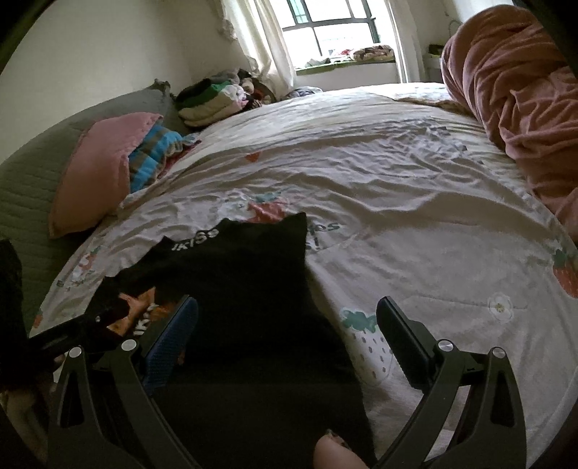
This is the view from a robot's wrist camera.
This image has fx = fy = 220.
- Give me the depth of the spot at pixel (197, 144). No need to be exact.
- 104 cm
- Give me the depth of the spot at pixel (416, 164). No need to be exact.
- 34 cm
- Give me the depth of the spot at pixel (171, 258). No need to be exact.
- 33 cm
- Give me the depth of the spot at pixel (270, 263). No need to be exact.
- 26 cm
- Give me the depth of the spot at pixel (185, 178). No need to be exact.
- 59 cm
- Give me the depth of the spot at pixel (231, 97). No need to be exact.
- 144 cm
